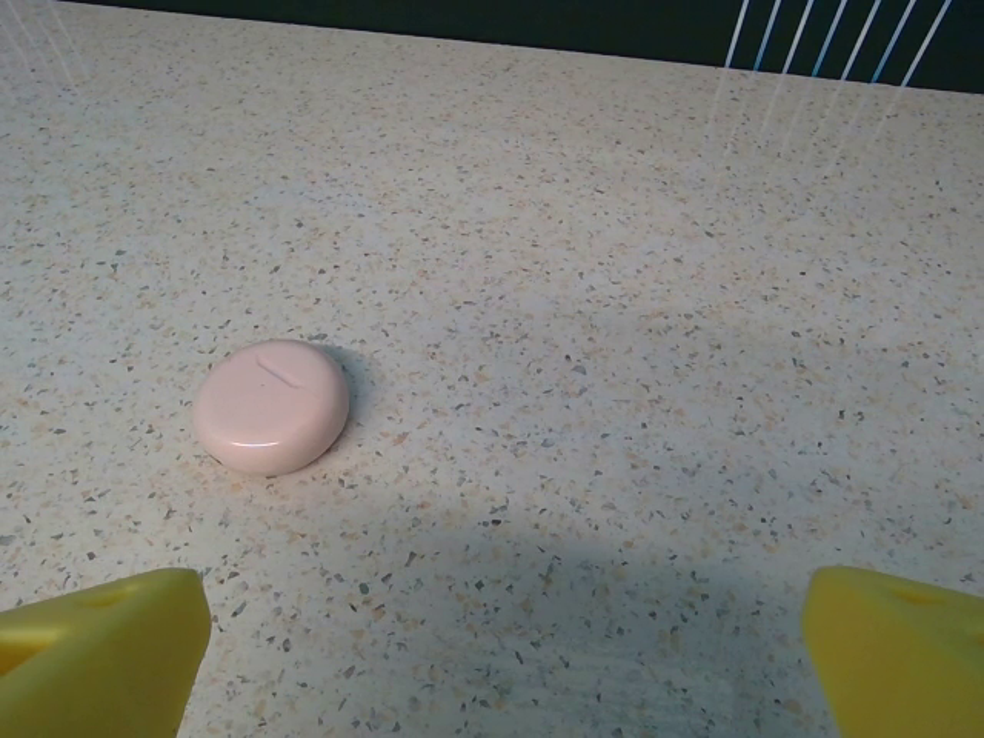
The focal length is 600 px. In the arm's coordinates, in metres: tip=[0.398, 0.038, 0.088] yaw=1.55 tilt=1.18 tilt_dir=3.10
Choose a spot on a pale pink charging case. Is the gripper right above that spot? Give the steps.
Pale pink charging case: at (271, 408)
Going straight down, the gripper lands at: (491, 715)
Error right in the image ≈ -0.070 m
Error up in the image ≈ 0.082 m
Image right, in the arm's axes = (cos(yaw), sin(yaw)) = (cos(1.55), sin(1.55)) = (0.021, 1.000)
Image up, in the arm's axes = (-sin(yaw), cos(yaw)) = (-1.000, 0.021)
Move = error right * image right + error up * image up = -0.070 * (0.021, 1.000) + 0.082 * (-1.000, 0.021) = (-0.083, -0.068) m
New position = tip + move = (0.398, 0.038) + (-0.083, -0.068) = (0.315, -0.030) m
Length of the move = sqrt((-0.083)^2 + (-0.068)^2) = 0.107 m
Lined up (within 0.02 m)? 0.107 >= 0.02, so no
